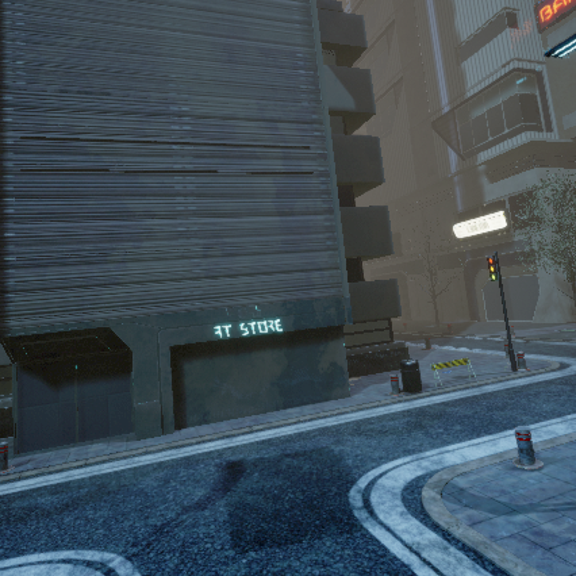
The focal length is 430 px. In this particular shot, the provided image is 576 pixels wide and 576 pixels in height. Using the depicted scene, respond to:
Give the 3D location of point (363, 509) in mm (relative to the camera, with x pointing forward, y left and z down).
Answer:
(6620, -1094, 3153)

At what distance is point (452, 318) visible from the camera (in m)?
37.0

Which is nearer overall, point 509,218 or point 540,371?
point 540,371

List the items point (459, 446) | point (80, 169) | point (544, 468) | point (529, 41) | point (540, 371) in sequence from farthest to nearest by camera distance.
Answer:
point (529, 41) > point (540, 371) > point (80, 169) > point (459, 446) > point (544, 468)

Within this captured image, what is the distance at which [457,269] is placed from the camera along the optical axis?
35.7m

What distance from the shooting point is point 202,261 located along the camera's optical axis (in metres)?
11.9

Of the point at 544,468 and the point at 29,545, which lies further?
the point at 544,468

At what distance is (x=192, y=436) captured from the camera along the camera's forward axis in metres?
11.0

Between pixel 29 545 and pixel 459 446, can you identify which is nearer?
pixel 29 545

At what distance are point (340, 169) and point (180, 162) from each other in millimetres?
7251

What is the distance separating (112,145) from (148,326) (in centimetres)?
491

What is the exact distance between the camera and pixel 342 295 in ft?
43.5

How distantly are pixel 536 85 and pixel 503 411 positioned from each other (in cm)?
2835

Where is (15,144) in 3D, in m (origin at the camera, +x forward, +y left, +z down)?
(10.54, 6.79, -3.63)

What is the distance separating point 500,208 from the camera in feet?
97.8

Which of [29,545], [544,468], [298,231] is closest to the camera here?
[29,545]

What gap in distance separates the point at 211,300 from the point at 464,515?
7.80 metres

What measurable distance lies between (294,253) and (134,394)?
223 inches

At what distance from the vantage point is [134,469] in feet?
30.3

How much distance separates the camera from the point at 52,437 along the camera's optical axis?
37.1 ft

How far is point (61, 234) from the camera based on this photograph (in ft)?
35.4

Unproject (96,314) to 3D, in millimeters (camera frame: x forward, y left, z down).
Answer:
(10992, 4775, 599)

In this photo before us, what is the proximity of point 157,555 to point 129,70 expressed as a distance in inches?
444
